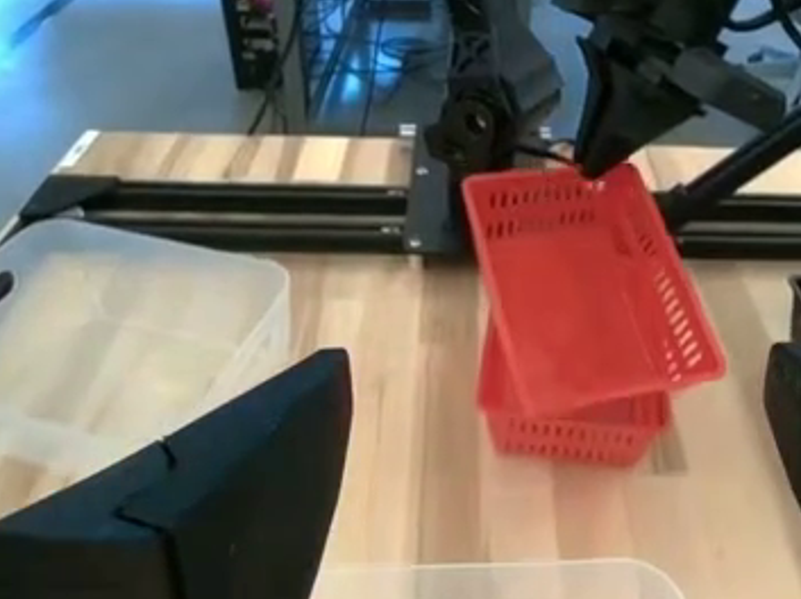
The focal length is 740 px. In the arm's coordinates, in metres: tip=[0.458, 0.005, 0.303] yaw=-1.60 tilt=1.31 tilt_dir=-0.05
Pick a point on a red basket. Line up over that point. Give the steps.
Red basket: at (606, 336)
Spot straight below the gripper: below the picture
Gap right in the picture ≈ 0.079 m
Gap up in the picture ≈ 0.292 m
Picture right, in the arm's axes = (cos(yaw), sin(yaw)) = (cos(-1.60), sin(-1.60)) = (-0.029, -1.000)
Picture up, in the arm's axes = (-sin(yaw), cos(yaw)) = (1.000, -0.029)
Move = gap right × picture right + gap up × picture up = 0.079 × (-0.029, -1.000) + 0.292 × (1.000, -0.029) = (0.290, -0.087) m
Goal = tip + move = (0.458, 0.005) + (0.290, -0.087) = (0.748, -0.082) m
Distance to move = √(0.290² + (-0.087)²) = 0.303 m
Lined up before moving (within 0.02 m)? 0.303 ≥ 0.02, so no
